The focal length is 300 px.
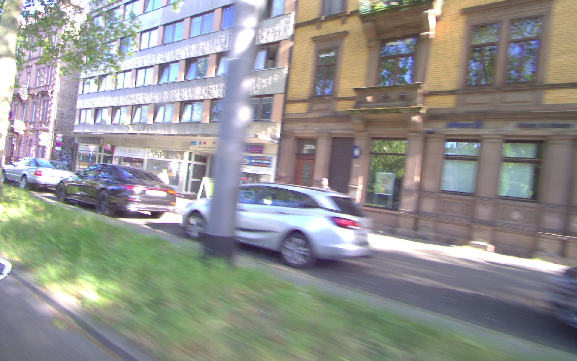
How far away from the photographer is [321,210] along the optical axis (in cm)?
536

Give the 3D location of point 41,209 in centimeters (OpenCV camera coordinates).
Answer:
(-669, 55, 799)

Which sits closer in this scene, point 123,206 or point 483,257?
point 123,206

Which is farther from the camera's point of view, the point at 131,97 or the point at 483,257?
the point at 131,97

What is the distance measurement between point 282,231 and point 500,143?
30.9 feet

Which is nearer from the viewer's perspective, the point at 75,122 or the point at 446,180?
the point at 446,180

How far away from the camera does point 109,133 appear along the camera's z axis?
2153cm

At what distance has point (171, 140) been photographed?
19931mm

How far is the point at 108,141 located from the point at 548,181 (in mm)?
28236

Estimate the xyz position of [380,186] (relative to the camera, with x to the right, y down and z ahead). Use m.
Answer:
(4.01, -0.08, 13.05)

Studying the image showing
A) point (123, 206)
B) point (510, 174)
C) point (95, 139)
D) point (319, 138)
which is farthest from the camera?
point (95, 139)

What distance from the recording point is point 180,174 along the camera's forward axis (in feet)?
63.9

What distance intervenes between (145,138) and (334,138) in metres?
13.8

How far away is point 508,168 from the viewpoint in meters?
10.8

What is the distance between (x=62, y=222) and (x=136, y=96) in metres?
19.4

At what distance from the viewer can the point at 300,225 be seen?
5379 mm

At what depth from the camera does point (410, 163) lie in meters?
11.9

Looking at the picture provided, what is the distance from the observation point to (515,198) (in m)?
10.4

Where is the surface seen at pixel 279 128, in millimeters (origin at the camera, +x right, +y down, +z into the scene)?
(-556, -3006, 15325)

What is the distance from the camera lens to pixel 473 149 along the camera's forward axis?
447 inches

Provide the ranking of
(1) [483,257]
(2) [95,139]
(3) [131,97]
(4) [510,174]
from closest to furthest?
1. (1) [483,257]
2. (4) [510,174]
3. (3) [131,97]
4. (2) [95,139]

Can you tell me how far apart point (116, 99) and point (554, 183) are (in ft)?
91.6

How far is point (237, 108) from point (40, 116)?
39.2m
